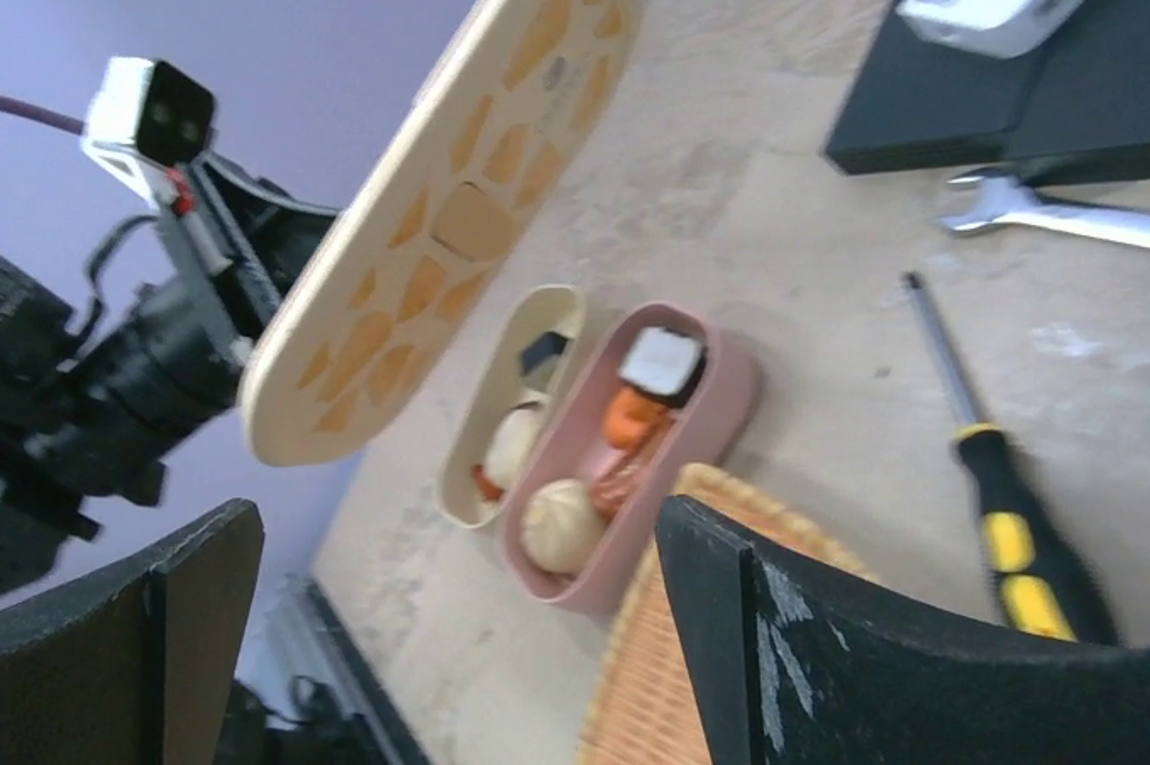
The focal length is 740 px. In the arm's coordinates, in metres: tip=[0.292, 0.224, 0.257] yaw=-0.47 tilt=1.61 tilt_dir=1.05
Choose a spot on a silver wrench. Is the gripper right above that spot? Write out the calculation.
Silver wrench: at (1011, 205)
Going straight down, the gripper lands at: (1021, 756)
Offset right in the image: about 0.111 m
Offset up in the image: about 0.199 m
Image right, in the arm's axes = (cos(yaw), sin(yaw)) = (cos(-0.47), sin(-0.47)) = (0.892, -0.453)
Image up, in the arm's axes = (-sin(yaw), cos(yaw)) = (0.453, 0.892)
Move = offset right * image right + offset up * image up = 0.111 * (0.892, -0.453) + 0.199 * (0.453, 0.892) = (0.189, 0.127) m
Target = tip + move = (0.292, 0.224) + (0.189, 0.127) = (0.481, 0.351) m
Length of the move = sqrt(0.189^2 + 0.127^2) = 0.228 m
Lined up (within 0.02 m)? 0.228 >= 0.02, so no
